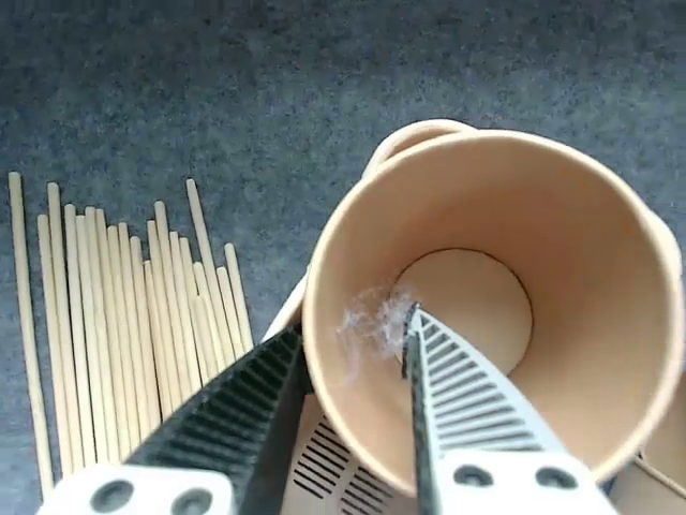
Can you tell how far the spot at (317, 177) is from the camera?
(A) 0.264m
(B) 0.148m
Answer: A
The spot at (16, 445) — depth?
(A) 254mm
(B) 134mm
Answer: A
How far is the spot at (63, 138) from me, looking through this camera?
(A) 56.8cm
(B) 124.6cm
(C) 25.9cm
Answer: C
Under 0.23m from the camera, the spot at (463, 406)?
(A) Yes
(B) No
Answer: A
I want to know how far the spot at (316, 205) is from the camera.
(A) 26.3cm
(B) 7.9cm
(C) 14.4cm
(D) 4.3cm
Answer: A
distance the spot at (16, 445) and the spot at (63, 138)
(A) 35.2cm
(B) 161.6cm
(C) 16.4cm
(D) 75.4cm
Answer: C
